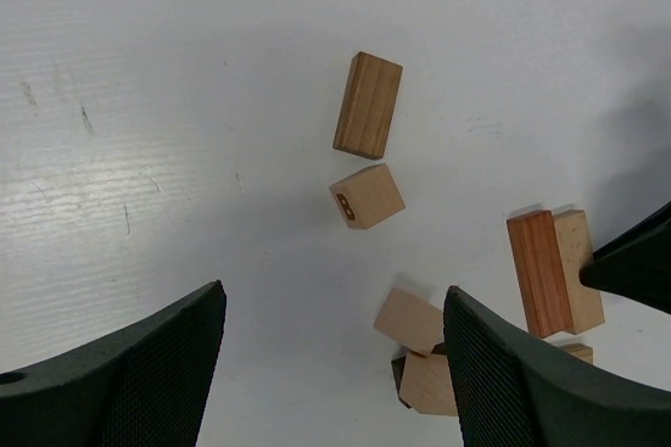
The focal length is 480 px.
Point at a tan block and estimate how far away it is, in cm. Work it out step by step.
Location: (367, 196)
Opposite edges: (341, 211), (394, 184)
Apparent span = √((394 − 341)² + (211 − 184)²) = 59 px
Physical span ≈ 3.6 cm
Depth = focal length × physical span / apparent span = 480 × 3.6 / 59 = 29.3 cm
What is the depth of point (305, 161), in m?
0.292
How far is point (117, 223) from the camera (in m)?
0.260
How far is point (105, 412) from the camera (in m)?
0.080
